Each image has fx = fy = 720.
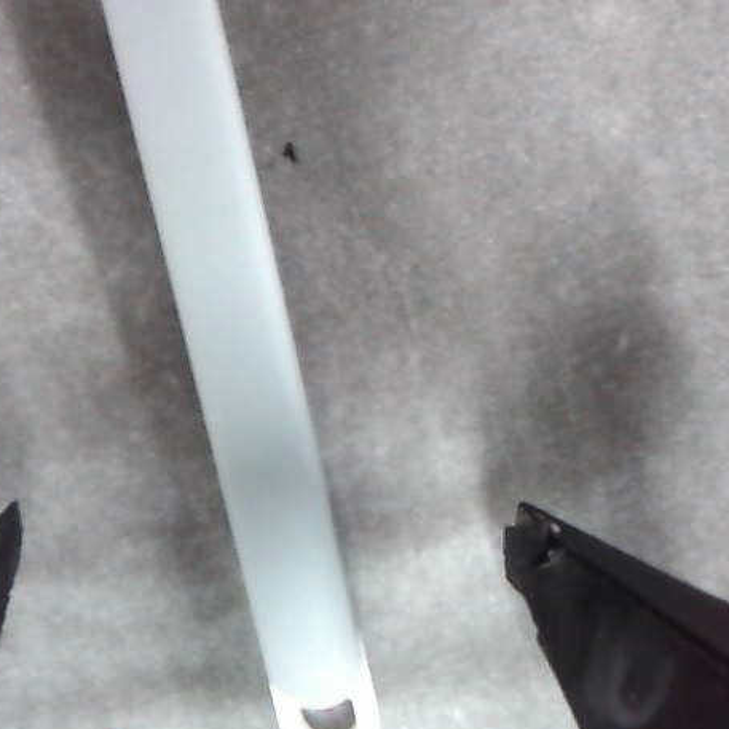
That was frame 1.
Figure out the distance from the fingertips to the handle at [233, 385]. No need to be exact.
roughly 1 inch
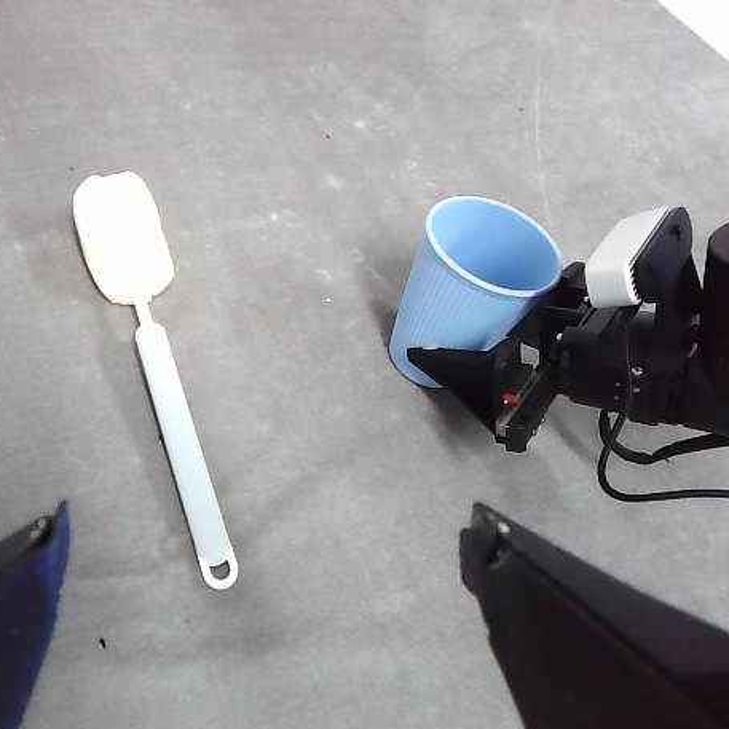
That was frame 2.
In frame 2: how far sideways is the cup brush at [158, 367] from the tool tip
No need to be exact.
3 inches left
